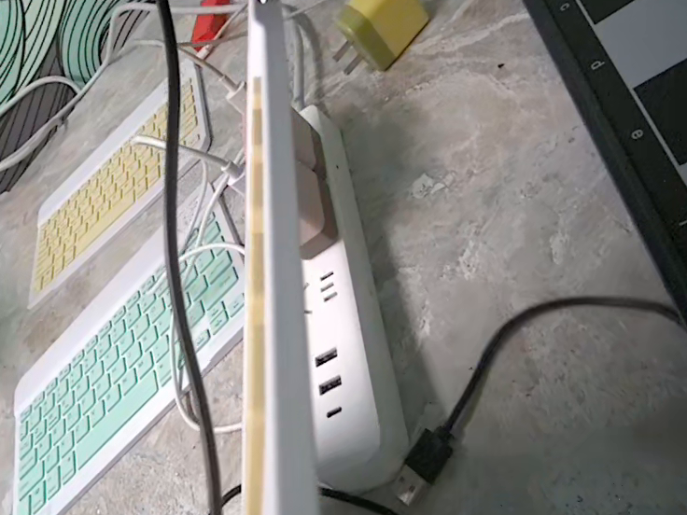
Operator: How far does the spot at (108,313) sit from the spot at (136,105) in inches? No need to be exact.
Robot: roughly 10 inches
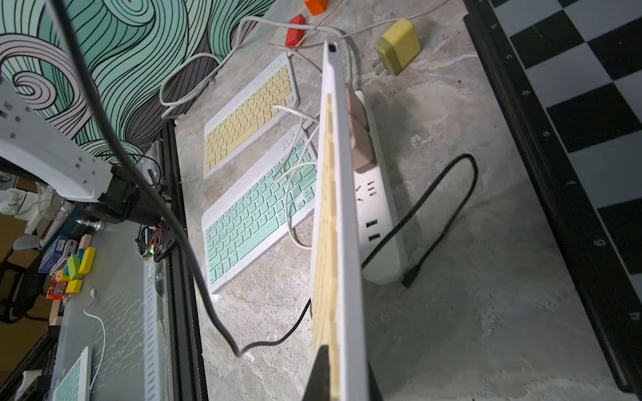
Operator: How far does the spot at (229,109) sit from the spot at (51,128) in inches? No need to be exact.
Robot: roughly 11 inches
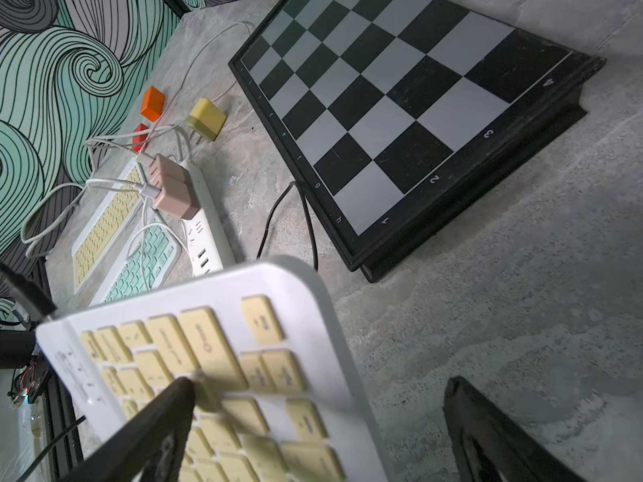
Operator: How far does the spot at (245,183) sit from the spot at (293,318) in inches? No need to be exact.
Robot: roughly 12 inches
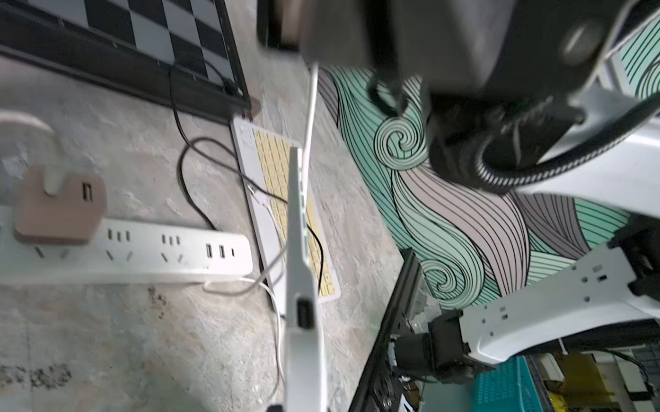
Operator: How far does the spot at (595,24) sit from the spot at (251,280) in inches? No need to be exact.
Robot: roughly 13 inches
